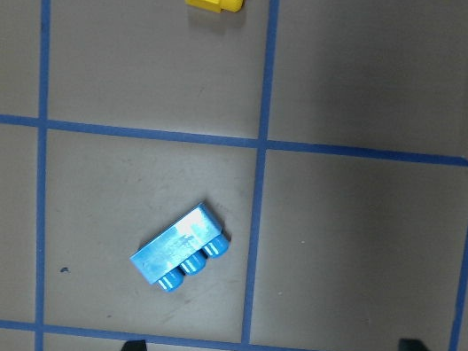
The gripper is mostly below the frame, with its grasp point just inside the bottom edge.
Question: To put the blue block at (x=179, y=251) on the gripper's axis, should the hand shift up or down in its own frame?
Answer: Down.

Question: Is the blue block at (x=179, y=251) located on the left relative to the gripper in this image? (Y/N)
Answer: Y

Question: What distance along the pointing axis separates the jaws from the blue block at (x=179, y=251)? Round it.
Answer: 0.27 meters forward.

